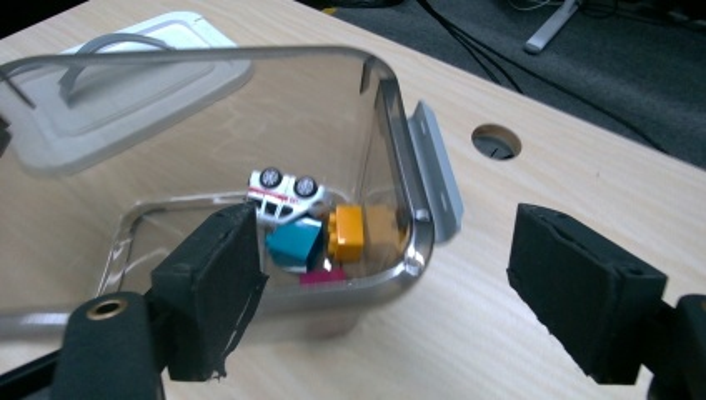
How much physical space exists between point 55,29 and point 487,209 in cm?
55.0

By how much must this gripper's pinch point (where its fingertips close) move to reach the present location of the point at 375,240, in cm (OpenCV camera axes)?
(0.6, 2.0, 12.0)

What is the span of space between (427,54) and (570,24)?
74.0cm

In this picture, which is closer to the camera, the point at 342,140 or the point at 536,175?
the point at 342,140

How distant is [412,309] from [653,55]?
6.279ft

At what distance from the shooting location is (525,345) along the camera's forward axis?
25.3cm

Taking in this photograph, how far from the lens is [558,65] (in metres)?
1.478

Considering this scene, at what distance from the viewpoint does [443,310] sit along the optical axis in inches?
10.46

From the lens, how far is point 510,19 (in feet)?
5.458

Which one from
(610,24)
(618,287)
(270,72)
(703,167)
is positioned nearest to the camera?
(618,287)

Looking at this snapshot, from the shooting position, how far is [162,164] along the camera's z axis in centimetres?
28.6

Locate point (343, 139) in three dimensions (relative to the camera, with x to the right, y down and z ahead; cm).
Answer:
(-0.6, -4.6, 27.4)

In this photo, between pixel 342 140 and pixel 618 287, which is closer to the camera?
pixel 618 287

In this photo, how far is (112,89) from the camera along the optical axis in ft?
0.742

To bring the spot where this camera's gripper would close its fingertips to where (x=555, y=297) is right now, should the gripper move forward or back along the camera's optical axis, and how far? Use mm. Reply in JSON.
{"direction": "back", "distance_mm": 34}

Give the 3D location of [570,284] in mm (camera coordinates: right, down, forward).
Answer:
(45, 17, 74)

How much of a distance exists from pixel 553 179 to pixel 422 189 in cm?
23.2

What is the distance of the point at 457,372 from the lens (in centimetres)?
24.3

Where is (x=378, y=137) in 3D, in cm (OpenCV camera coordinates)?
(1.6, -3.7, 21.6)

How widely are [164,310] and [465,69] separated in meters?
1.564

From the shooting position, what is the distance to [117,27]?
17.89 inches

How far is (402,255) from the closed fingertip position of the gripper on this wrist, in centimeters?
4.2

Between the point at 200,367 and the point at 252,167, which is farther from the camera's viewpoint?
the point at 252,167

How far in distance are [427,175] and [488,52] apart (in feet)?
5.046

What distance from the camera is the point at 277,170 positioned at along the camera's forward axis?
269 millimetres

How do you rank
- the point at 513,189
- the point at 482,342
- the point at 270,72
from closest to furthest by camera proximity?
the point at 270,72, the point at 482,342, the point at 513,189

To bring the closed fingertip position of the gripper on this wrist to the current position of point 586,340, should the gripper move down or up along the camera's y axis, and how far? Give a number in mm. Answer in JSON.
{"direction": "down", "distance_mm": 21}
